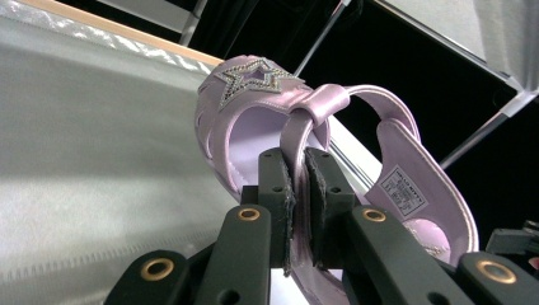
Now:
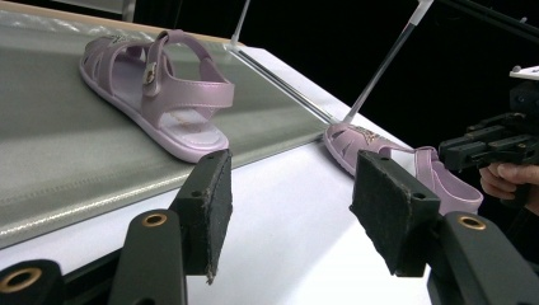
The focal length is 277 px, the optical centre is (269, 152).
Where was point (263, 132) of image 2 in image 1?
hidden
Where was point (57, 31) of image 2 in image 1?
[116, 48]
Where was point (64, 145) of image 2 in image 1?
[79, 195]
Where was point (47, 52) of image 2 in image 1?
[99, 70]
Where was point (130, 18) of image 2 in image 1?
[187, 39]
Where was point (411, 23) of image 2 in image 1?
[504, 114]
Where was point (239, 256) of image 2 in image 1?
out of view
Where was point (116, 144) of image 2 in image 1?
[141, 201]
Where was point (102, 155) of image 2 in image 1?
[121, 216]
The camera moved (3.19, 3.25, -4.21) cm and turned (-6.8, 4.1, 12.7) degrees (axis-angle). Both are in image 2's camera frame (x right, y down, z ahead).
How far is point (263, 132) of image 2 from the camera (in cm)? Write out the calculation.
In image 1: hidden, so can't triangulate
Depth ≈ 30.2 cm
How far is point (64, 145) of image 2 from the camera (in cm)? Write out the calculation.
In image 1: (79, 195)
Lens distortion: small
Corrected for the turn = (79, 195) rotated by (6.8, -4.1, -12.7) degrees = (64, 207)
Disparity in y = 207 − 145 = 62 px
Pixels from centre = 207 − 152 = 55 px
Depth = (focal length × move down − pixels from centre × move ahead) / disparity = (277 × 3.25 − 55 × (-4.21)) / 62 = (900.25 − (-231.55)) / 62 = 1131.8 / 62 = 18.3 cm
